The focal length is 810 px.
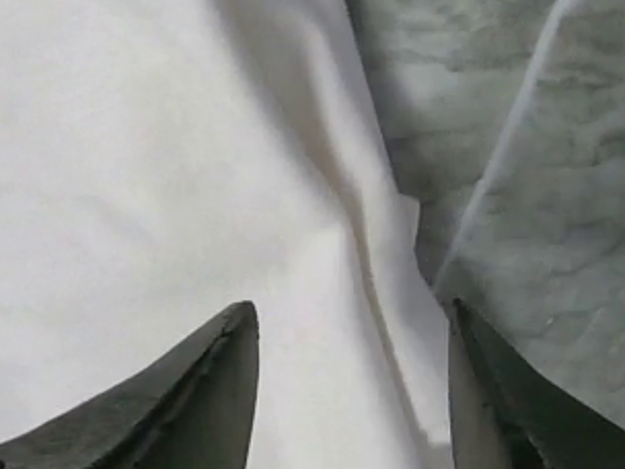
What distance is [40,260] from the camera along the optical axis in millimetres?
202

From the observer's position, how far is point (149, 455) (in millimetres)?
85

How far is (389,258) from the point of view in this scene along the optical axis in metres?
0.171

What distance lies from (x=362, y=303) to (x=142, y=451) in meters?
0.093

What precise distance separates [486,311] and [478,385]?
0.080 metres

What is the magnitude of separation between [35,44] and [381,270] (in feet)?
0.291

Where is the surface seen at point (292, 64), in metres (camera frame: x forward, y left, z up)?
(0.163, 0.004, 0.034)

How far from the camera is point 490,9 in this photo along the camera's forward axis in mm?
156

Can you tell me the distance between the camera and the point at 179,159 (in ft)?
0.575

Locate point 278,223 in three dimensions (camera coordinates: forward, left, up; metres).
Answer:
(0.173, 0.007, 0.002)

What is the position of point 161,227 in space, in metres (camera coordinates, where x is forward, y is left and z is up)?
(0.185, 0.034, 0.002)

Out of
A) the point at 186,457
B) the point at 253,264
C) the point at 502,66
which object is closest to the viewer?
the point at 186,457

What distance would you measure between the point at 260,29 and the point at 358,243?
48 millimetres

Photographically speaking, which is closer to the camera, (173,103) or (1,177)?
(173,103)

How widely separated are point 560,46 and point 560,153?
0.072 ft

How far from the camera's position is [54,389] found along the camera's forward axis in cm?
22.0

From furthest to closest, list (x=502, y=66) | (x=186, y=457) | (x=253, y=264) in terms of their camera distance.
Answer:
(x=253, y=264) > (x=502, y=66) > (x=186, y=457)

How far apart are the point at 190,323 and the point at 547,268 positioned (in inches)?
3.30

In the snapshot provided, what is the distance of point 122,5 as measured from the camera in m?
0.165

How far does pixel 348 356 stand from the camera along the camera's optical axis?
0.587 feet

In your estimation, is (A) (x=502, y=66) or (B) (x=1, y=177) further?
(B) (x=1, y=177)

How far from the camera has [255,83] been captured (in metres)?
0.162

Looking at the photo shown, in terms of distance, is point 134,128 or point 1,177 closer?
point 134,128
